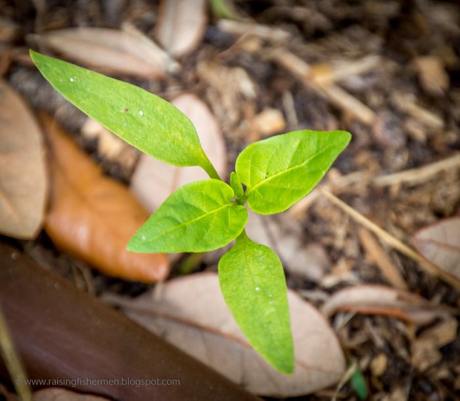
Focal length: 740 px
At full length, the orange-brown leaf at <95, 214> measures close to 3.5 centimeters.
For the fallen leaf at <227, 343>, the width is 1.9 centimeters.
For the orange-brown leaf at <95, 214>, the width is 1.6 centimeters.
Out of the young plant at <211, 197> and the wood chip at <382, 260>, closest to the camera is the young plant.
